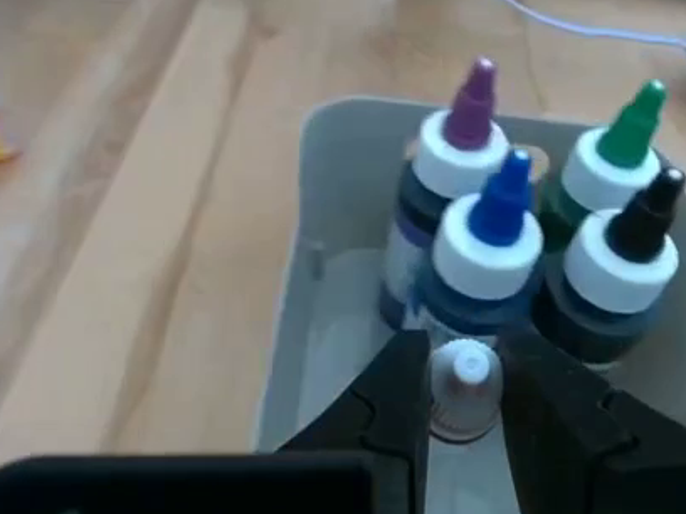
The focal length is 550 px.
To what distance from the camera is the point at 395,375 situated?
79mm

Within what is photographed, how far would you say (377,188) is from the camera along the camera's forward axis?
0.22 meters

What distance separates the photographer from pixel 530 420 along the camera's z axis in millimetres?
75

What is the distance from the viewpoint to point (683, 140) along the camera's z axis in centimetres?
32.7

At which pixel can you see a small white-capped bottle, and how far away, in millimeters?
(458, 385), 95 millimeters

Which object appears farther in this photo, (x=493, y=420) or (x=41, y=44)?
(x=41, y=44)

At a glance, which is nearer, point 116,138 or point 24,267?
point 24,267

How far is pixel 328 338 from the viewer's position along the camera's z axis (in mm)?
229

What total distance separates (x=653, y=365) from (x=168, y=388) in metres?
0.18

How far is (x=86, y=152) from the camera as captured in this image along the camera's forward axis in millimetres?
294

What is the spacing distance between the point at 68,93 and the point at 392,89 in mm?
186

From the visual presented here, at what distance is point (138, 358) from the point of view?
0.732 feet

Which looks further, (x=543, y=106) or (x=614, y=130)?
(x=543, y=106)

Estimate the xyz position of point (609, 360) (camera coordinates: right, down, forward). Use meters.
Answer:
(0.079, 0.031, 0.153)

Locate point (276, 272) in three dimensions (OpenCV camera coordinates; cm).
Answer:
(-2.9, 0.7, 25.2)

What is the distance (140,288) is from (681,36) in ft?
1.45

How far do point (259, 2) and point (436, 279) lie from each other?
0.33 m

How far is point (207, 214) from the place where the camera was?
10.69 inches
